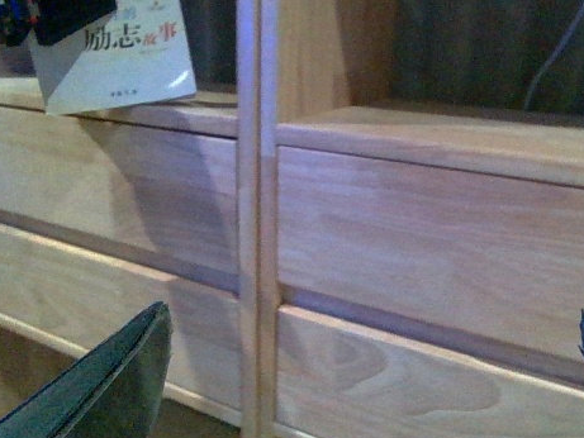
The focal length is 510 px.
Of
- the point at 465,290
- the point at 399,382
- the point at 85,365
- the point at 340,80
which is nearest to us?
the point at 85,365

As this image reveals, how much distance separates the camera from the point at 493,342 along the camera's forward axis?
397 mm

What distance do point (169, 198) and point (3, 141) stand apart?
0.259 m

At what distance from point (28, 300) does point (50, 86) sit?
0.337 meters

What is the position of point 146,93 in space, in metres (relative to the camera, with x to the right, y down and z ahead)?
(-0.139, -0.121, 0.491)

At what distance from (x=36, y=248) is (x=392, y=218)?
1.567 feet

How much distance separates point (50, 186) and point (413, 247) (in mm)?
437

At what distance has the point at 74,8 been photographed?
0.467 meters

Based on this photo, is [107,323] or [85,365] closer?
[85,365]

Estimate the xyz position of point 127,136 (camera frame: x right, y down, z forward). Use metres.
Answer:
(-0.166, -0.084, 0.522)

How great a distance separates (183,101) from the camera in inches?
20.14

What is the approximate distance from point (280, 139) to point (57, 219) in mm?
333

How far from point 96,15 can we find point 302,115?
0.208 meters

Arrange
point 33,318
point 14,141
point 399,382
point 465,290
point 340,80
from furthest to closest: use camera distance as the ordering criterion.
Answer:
point 33,318
point 14,141
point 340,80
point 399,382
point 465,290

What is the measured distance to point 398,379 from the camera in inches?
17.65

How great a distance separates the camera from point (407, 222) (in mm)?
399

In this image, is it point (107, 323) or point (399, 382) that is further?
point (107, 323)

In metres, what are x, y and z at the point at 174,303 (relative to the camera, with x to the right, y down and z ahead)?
(-0.127, 0.091, 0.560)

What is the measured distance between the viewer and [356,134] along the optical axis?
0.402m

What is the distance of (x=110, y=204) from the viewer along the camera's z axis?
56.5cm

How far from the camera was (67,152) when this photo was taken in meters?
0.575

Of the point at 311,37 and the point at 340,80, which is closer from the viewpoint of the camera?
the point at 311,37

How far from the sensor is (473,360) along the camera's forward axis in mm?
411
